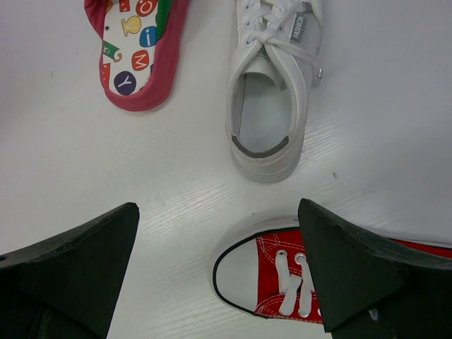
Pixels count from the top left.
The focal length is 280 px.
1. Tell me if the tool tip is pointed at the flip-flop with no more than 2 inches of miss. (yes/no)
no
